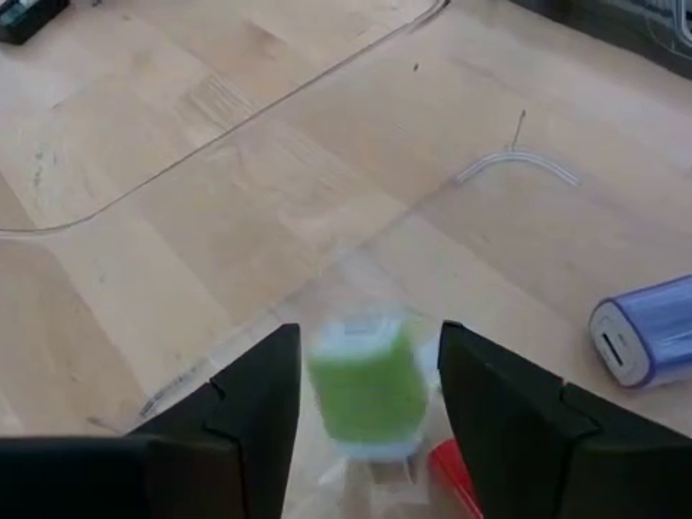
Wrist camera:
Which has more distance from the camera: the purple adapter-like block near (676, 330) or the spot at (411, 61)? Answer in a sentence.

Between the spot at (411, 61) and the purple adapter-like block near (676, 330), the object deeper in the scene is the spot at (411, 61).

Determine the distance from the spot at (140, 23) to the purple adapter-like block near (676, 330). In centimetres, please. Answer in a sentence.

The straight-line distance between the spot at (140, 23) and the purple adapter-like block near (676, 330) is 36.1 centimetres.

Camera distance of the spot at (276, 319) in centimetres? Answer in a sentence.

Looking through the camera, the spot at (276, 319) is about 19.6 centimetres away.

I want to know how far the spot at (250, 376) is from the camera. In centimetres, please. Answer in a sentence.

The spot at (250, 376) sits 7.5 centimetres from the camera.

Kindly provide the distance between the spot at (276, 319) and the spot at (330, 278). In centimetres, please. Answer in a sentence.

The straight-line distance between the spot at (276, 319) and the spot at (330, 278) is 2.9 centimetres.

